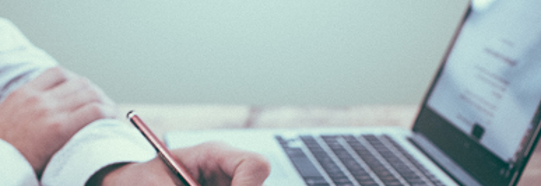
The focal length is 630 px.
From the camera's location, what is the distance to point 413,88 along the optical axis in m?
2.12

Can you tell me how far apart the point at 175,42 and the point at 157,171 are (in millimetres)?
1478

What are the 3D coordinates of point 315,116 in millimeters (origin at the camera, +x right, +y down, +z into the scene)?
(71, 38, 1001)

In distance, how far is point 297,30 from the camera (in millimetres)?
2009

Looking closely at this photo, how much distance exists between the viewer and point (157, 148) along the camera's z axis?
0.52m

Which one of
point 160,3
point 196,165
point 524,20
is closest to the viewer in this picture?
point 196,165

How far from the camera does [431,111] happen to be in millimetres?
829

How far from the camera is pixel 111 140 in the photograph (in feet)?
2.12

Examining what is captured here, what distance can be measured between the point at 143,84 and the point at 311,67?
550 millimetres

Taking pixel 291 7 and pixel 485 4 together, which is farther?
pixel 291 7

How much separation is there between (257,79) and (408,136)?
1.24m

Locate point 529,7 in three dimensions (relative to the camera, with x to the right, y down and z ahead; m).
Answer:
(0.29, -0.09, 0.70)

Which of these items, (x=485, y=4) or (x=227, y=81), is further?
(x=227, y=81)

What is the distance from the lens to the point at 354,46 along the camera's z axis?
6.72 feet

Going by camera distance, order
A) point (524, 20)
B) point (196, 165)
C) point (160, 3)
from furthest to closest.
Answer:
point (160, 3) → point (524, 20) → point (196, 165)

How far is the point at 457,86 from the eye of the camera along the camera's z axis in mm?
789

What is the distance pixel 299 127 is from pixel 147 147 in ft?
1.01

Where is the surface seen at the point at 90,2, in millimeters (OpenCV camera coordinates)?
(-556, -280, 1917)

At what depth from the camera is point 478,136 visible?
696 millimetres

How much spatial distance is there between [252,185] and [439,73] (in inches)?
17.6

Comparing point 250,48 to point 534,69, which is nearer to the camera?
point 534,69

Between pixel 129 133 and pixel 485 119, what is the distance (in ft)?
1.29

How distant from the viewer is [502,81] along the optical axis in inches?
27.4
